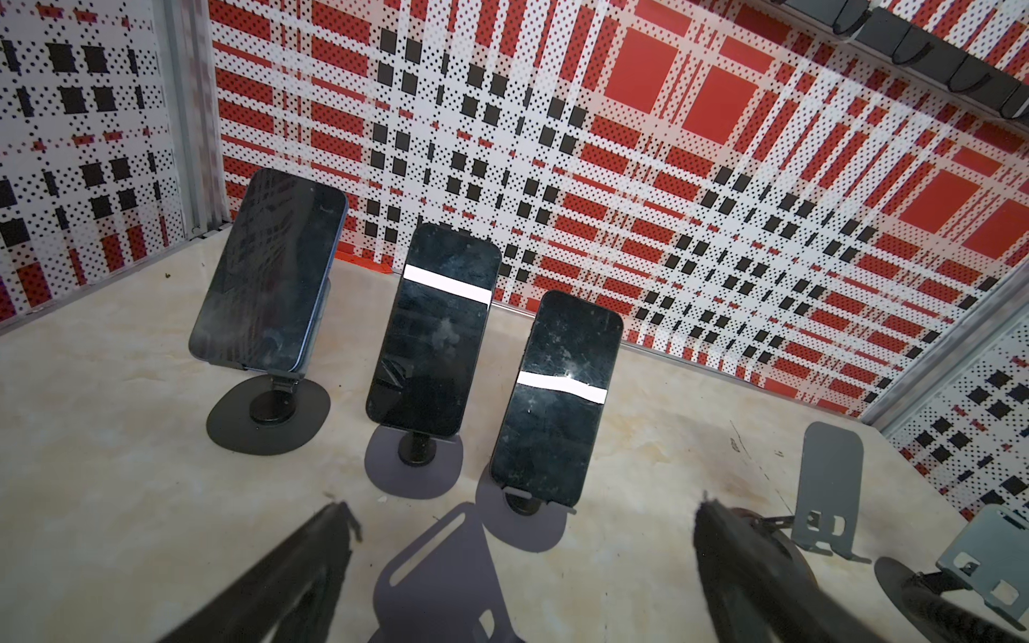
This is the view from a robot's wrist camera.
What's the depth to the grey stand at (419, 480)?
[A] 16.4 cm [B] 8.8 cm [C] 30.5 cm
C
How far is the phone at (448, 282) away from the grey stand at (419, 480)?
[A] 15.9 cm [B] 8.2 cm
A
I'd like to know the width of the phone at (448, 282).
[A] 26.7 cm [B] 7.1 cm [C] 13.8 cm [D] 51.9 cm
B
